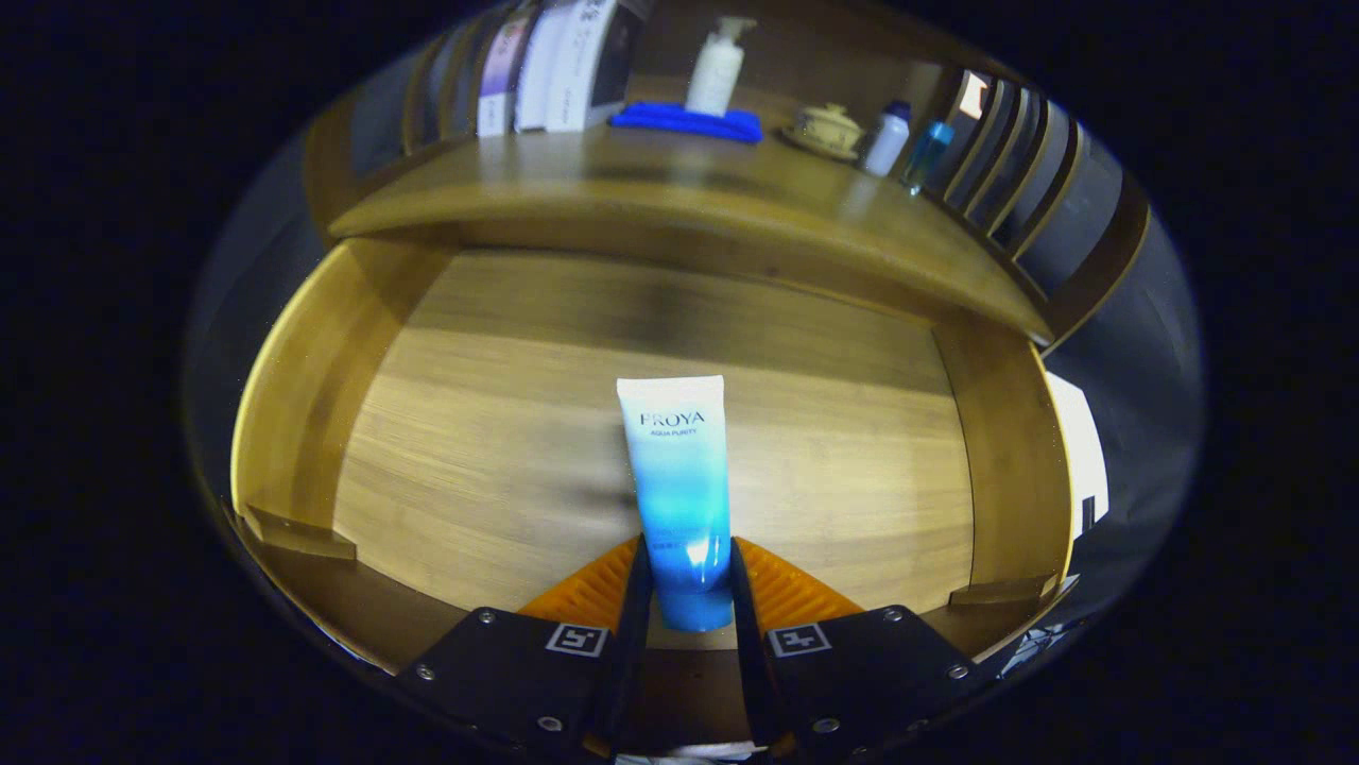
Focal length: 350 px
- which farther the open wooden drawer vs the glossy white-to-blue plastic tube: the open wooden drawer
- gripper opening for the glossy white-to-blue plastic tube: 1.3 in
- true distance the glossy white-to-blue plastic tube at [681, 490] to the smooth wooden countertop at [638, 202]: 5.3 in
